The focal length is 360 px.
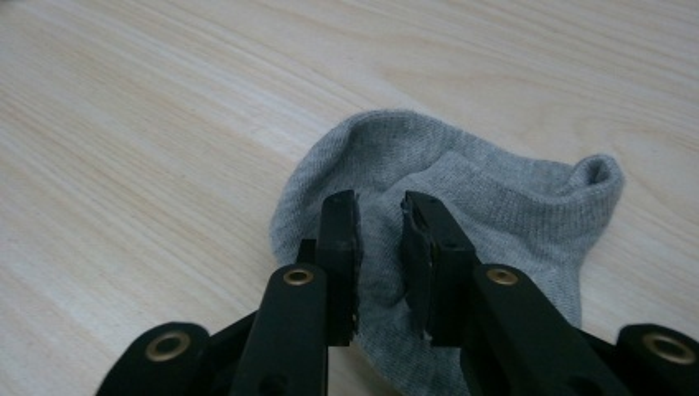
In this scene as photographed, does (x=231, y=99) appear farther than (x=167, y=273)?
Yes

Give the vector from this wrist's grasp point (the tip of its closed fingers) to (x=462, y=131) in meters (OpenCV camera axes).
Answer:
(0.030, -0.029, 0.011)

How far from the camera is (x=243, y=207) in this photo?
12.5 centimetres

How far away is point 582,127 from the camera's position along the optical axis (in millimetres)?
134

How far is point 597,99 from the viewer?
139 mm

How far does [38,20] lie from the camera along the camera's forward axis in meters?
0.167

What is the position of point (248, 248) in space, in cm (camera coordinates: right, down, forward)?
(-3.3, 1.7, 11.9)

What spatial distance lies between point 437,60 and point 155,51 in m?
0.122

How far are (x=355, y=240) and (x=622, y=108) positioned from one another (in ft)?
0.417

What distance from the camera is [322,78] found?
147 millimetres

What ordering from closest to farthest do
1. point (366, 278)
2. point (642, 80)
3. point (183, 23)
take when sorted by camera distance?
point (366, 278) → point (642, 80) → point (183, 23)

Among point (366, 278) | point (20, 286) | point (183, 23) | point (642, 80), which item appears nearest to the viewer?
point (366, 278)

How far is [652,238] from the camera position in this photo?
116mm

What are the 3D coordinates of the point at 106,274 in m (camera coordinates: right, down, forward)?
(-0.080, 0.025, 0.117)

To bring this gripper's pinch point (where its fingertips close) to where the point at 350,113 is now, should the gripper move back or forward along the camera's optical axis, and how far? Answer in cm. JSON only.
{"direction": "forward", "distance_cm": 2.7}

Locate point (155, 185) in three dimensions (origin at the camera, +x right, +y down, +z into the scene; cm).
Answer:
(-7.0, -0.4, 13.0)

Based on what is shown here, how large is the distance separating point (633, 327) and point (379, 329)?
51 millimetres

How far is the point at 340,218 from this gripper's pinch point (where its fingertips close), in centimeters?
3.1

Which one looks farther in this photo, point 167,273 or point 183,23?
point 183,23

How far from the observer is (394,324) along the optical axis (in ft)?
0.296

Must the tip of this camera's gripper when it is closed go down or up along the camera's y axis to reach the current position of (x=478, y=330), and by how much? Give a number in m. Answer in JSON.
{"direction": "down", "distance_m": 0.019}

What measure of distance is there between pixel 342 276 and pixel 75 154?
125 mm

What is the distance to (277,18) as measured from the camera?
0.162 m

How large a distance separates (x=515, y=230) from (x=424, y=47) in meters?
0.091

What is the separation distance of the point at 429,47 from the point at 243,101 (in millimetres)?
81

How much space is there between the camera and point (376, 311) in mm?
92

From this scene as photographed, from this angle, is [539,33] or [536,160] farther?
[539,33]
